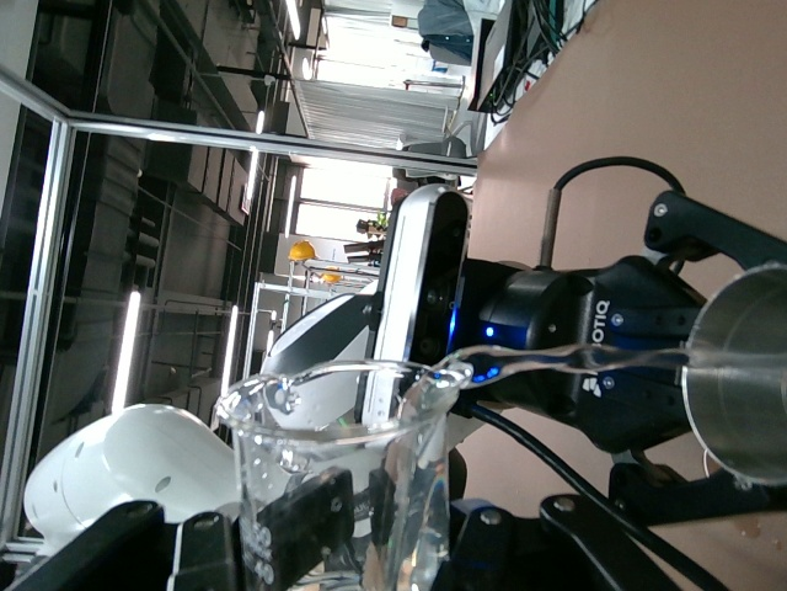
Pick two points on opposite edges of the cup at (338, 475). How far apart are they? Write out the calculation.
Physical span ≈ 4.6 cm
Endpoints: (239, 475), (446, 475)
Apparent span = 446 − 239 = 207 px
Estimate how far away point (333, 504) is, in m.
0.10
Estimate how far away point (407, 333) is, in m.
0.22
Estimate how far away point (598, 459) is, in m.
0.52
